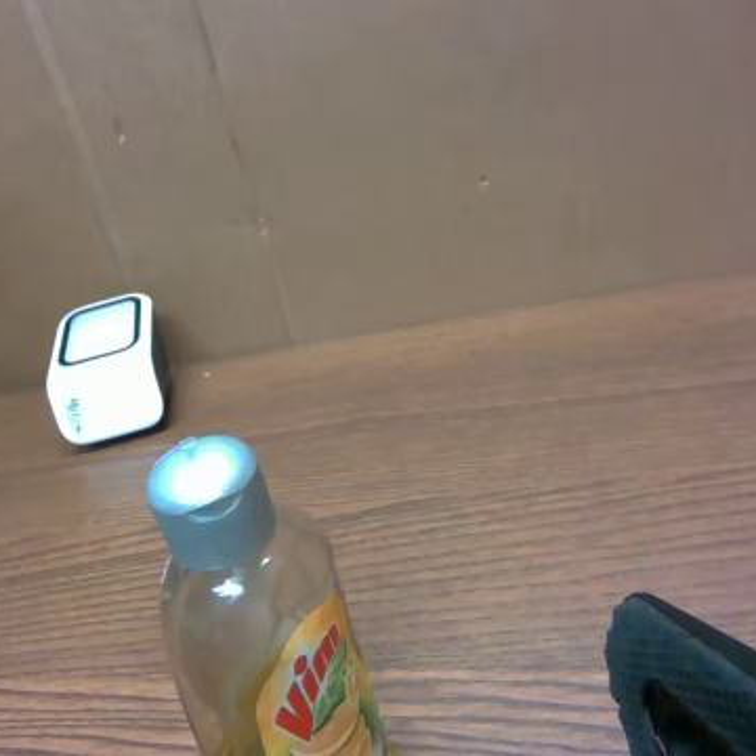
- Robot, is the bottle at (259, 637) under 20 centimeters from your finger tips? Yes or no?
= Yes
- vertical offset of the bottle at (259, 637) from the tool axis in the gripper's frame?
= Down 7.1 centimeters
